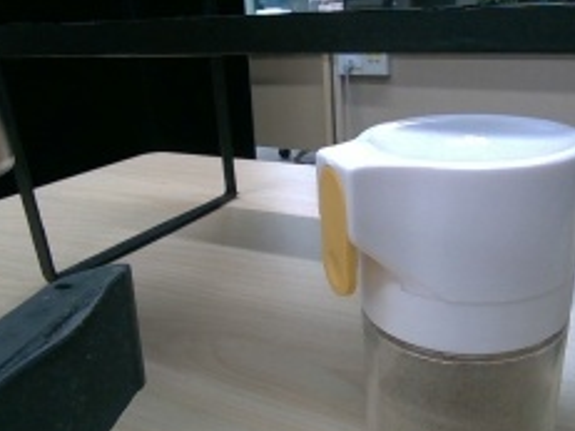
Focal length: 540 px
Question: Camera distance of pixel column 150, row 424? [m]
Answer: I'd say 0.21m.

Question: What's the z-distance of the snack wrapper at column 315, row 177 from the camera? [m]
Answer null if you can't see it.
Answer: null

